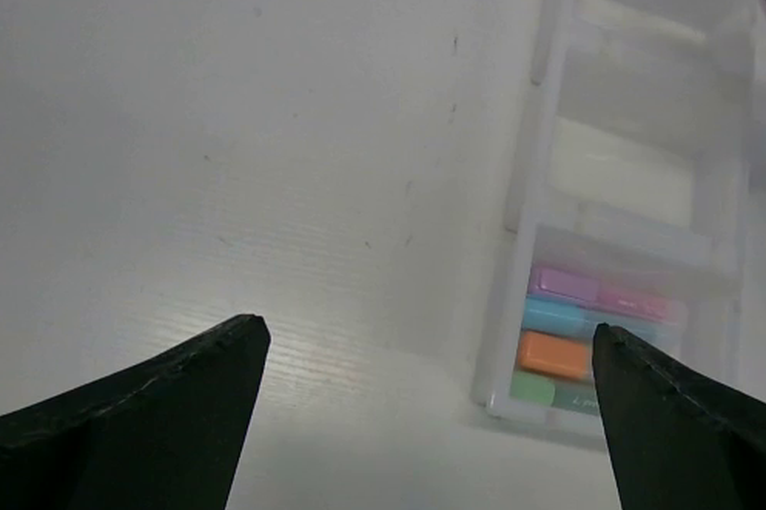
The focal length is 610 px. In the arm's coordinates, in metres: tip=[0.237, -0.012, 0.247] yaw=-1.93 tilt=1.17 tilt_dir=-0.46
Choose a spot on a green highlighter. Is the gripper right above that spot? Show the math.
Green highlighter: at (537, 390)
Where the gripper would land: (349, 396)
Error right in the image ≈ 0.115 m
Error up in the image ≈ 0.005 m
Image right, in the arm's axes = (cos(yaw), sin(yaw)) = (cos(-1.93), sin(-1.93)) = (-0.352, -0.936)
Image up, in the arm's axes = (-sin(yaw), cos(yaw)) = (0.936, -0.352)
Move = error right × image right + error up × image up = 0.115 × (-0.352, -0.936) + 0.005 × (0.936, -0.352) = (-0.036, -0.109) m
New position = tip + move = (0.237, -0.012) + (-0.036, -0.109) = (0.201, -0.121) m
Distance to move = √((-0.036)² + (-0.109)²) = 0.115 m
Lined up (within 0.02 m)? 0.115 ≥ 0.02, so no
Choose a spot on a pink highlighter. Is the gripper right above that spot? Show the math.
Pink highlighter: at (554, 284)
Where the gripper would land: (349, 396)
Error right in the image ≈ 0.127 m
Error up in the image ≈ 0.073 m
Image right, in the arm's axes = (cos(yaw), sin(yaw)) = (cos(-1.93), sin(-1.93)) = (-0.352, -0.936)
Image up, in the arm's axes = (-sin(yaw), cos(yaw)) = (0.936, -0.352)
Move = error right × image right + error up × image up = 0.127 × (-0.352, -0.936) + 0.073 × (0.936, -0.352) = (0.024, -0.145) m
New position = tip + move = (0.237, -0.012) + (0.024, -0.145) = (0.261, -0.157) m
Distance to move = √(0.024² + (-0.145)²) = 0.147 m
Lined up (within 0.02 m)? 0.147 ≥ 0.02, so no
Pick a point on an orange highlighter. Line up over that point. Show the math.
Orange highlighter: at (544, 353)
Where the gripper would land: (349, 396)
Error right in the image ≈ 0.120 m
Error up in the image ≈ 0.028 m
Image right, in the arm's axes = (cos(yaw), sin(yaw)) = (cos(-1.93), sin(-1.93)) = (-0.352, -0.936)
Image up, in the arm's axes = (-sin(yaw), cos(yaw)) = (0.936, -0.352)
Move = error right × image right + error up × image up = 0.120 × (-0.352, -0.936) + 0.028 × (0.936, -0.352) = (-0.016, -0.122) m
New position = tip + move = (0.237, -0.012) + (-0.016, -0.122) = (0.221, -0.134) m
Distance to move = √((-0.016)² + (-0.122)²) = 0.123 m
Lined up before the move (within 0.02 m)? 0.123 ≥ 0.02, so no
